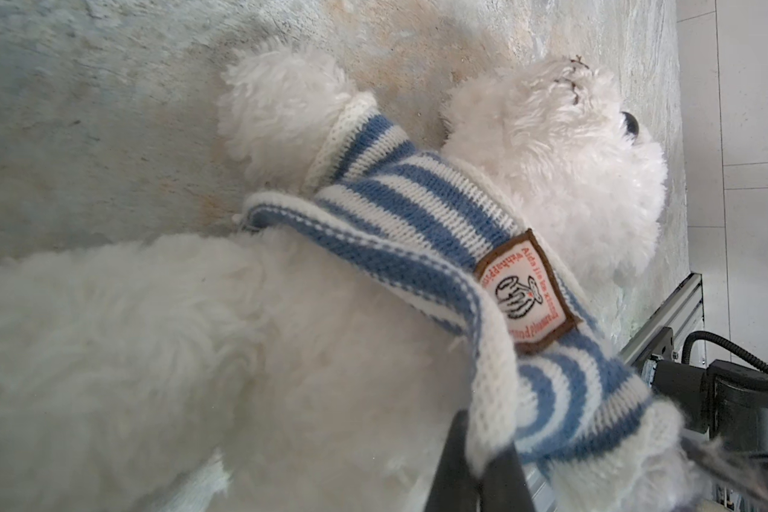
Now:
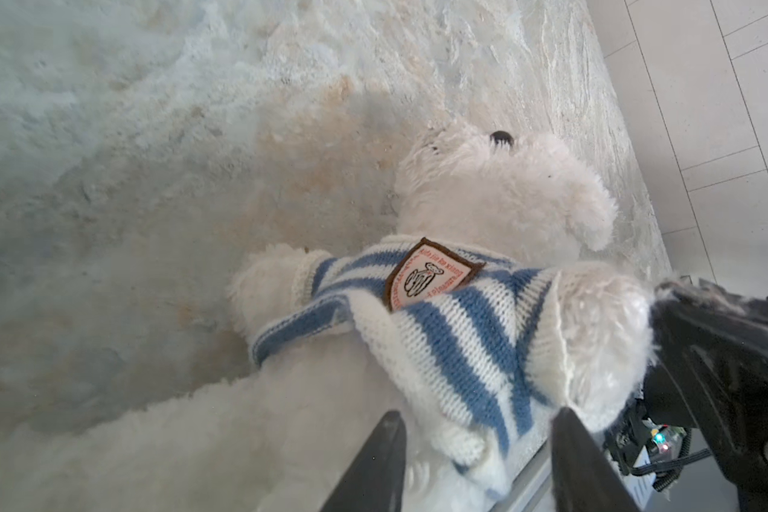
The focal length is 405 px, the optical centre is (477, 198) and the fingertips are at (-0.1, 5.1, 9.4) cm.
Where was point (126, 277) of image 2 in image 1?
[136, 141]
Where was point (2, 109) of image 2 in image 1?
out of view
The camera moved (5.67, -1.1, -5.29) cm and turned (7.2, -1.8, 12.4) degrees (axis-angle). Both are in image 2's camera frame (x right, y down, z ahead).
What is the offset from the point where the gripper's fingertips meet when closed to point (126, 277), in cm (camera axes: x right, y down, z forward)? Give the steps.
In image 1: (136, 141)
Lens distortion: small
With the camera's turn undone = (136, 141) rotated by (-7.2, 1.8, -12.4) degrees = (158, 264)
Parallax in x = 158 - 126 = 32 px
Pixels from centre = 158 - 477 = -319 px
Depth = (focal length * move right - pixels from centre * move ahead) / parallax = (405 * 5.67 - (-319) * (-5.29)) / 32 = (2296.35 - 1687.51) / 32 = 608.84 / 32 = 19.0 cm
Right of the camera ≈ -16.5 cm
Down from the camera ≈ 3.4 cm
From the fingertips = (right, down, depth) - fingertips = (-16.5, 3.4, 19.0) - (-0.1, 5.1, 9.4) = (-16.4, -1.7, 9.6) cm
Between the fingers? no
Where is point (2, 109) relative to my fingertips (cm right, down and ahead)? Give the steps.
In image 1: out of view, so can't triangulate
Depth by eye ≈ 17.4 cm
Right of the camera ≈ -20.5 cm
Down from the camera ≈ -3.7 cm
From the fingertips = (right, down, depth) - fingertips = (-20.5, -3.7, 17.4) - (-0.1, 5.1, 9.4) = (-20.4, -8.8, 8.0) cm
Between the fingers? no
